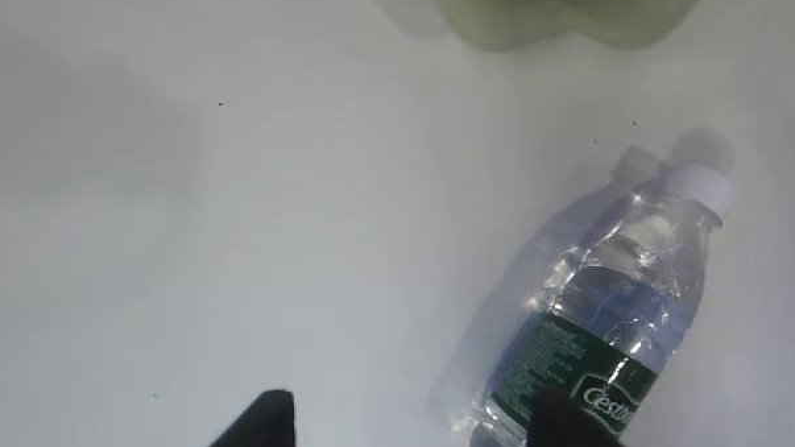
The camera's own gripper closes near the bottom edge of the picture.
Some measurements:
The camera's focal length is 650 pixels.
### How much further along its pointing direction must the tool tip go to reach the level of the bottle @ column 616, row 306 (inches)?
6.7 inches

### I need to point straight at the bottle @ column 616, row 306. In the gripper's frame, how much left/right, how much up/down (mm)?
right: 95 millimeters, then down: 51 millimeters

